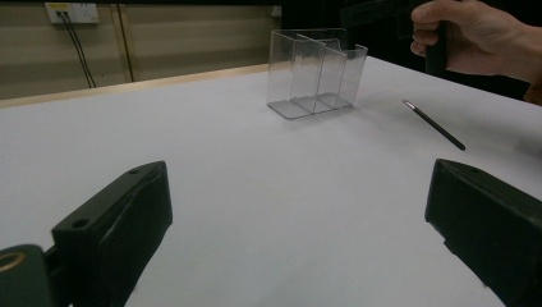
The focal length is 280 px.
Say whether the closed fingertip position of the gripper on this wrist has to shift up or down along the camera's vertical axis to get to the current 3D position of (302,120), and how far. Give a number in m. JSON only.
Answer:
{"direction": "up", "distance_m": 0.051}

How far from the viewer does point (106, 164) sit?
259 millimetres

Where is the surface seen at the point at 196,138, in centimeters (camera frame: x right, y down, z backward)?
(-8.4, -1.7, -30.9)

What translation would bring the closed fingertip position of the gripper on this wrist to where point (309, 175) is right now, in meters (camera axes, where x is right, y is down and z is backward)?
(0.028, 0.014, -0.156)

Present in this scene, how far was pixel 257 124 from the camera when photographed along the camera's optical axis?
0.349 meters

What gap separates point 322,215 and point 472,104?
409mm

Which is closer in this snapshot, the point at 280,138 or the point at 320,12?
the point at 280,138

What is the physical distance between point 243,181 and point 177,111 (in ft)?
0.539

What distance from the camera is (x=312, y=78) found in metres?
0.349

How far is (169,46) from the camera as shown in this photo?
1.450 metres

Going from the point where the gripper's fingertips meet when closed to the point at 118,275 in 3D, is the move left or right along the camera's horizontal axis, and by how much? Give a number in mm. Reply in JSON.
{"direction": "left", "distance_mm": 45}

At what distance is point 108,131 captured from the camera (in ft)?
1.009

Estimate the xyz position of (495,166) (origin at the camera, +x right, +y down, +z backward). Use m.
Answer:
(0.252, 0.015, -0.310)

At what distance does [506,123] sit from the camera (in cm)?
41.3

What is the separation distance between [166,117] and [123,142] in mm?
71

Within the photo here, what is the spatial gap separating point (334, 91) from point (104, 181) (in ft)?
0.961

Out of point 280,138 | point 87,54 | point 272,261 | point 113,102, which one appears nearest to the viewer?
point 272,261

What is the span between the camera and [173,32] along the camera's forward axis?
142.6 cm

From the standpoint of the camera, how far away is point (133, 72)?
1.403 metres

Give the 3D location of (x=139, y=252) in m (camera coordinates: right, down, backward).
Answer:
(-0.035, 0.026, -0.073)

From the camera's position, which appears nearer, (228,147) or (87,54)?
(228,147)

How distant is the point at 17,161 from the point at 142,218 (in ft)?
0.872

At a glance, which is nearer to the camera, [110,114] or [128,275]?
[128,275]

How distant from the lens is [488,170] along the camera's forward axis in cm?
30.2

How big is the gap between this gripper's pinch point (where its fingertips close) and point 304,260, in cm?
10.1

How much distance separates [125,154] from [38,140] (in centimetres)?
9.6

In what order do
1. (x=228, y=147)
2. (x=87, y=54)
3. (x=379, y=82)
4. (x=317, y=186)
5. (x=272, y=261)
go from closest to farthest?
(x=272, y=261) → (x=317, y=186) → (x=228, y=147) → (x=379, y=82) → (x=87, y=54)
